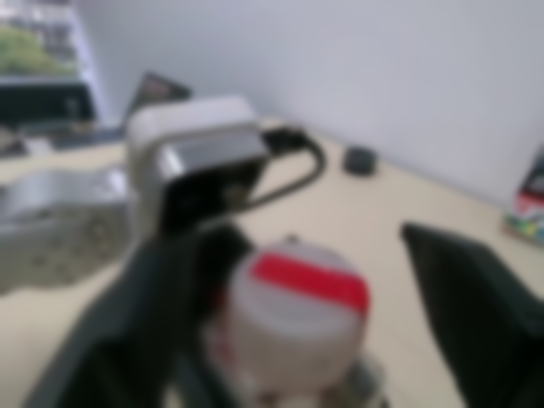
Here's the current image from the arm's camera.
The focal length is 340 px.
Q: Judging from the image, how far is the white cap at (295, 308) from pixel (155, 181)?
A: 5.8 centimeters.
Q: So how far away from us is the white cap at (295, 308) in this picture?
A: 8.6 centimeters.
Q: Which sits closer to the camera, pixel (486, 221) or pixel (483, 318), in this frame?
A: Pixel (483, 318).
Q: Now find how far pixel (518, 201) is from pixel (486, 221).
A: 5.7 centimeters.
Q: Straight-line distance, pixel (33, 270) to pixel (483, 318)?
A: 19.9 centimeters.
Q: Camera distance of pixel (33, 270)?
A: 17.5 centimeters.
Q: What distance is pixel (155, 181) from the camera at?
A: 10.6 centimeters.
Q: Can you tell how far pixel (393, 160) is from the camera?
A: 70.4 centimeters.
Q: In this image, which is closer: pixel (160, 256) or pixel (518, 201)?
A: Pixel (160, 256).
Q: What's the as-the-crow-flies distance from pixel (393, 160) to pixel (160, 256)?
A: 70.1 centimeters.
